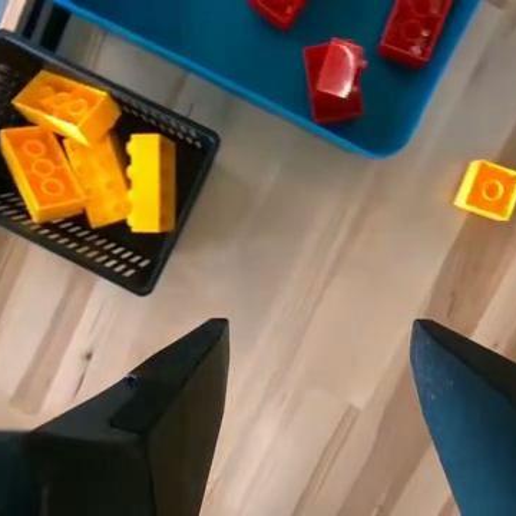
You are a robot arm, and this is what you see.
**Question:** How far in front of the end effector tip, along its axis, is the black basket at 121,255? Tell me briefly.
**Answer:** 8.3 inches from the fingertips.

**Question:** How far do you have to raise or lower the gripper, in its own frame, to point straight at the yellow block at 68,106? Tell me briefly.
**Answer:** The gripper should go 1.9 inches up.

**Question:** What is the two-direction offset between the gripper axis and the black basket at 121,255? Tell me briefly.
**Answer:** It's 5.0 inches left and 2.0 inches down.

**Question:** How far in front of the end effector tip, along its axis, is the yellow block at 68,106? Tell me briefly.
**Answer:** 8.6 inches from the fingertips.

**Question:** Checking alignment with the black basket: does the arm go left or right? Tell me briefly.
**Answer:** Left, no doubt.

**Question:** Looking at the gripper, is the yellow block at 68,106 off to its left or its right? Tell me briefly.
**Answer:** Left, judging by the image.

